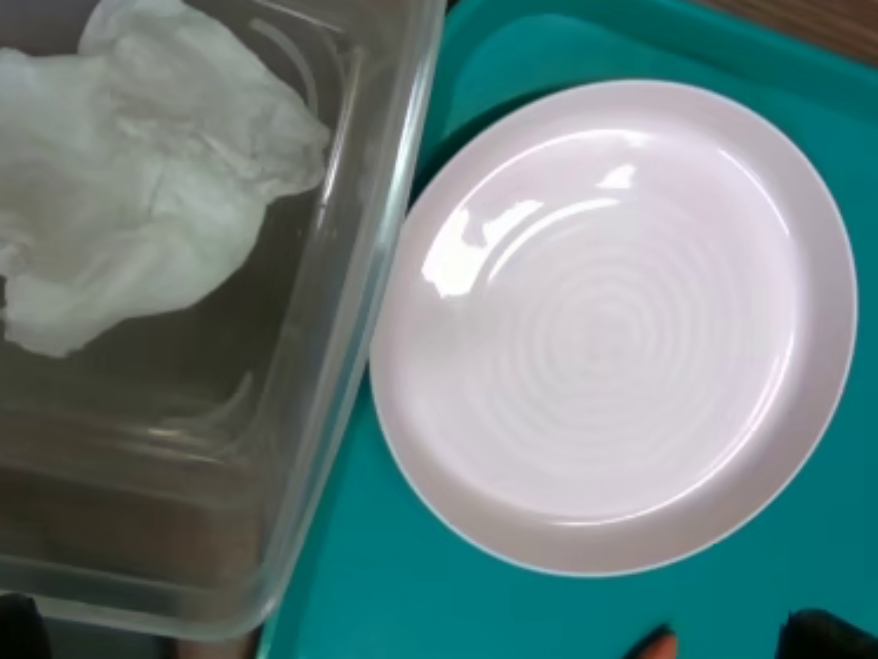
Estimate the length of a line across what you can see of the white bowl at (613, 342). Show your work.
Physical size ≈ 18.6 cm
Edges: (554, 571), (681, 86)
Apparent size = √((681 − 554)² + (571 − 86)²) = 501 px
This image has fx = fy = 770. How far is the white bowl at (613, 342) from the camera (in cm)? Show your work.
Depth = focal length × physical size / apparent size = 770 × 18.6 / 501 = 28.6 cm
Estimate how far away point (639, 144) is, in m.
0.28
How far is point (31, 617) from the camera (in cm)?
9.3
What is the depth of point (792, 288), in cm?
29.9
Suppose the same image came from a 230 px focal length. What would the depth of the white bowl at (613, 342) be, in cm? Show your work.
Depth = focal length × physical size / apparent size = 230 × 18.6 / 501 = 8.5 cm
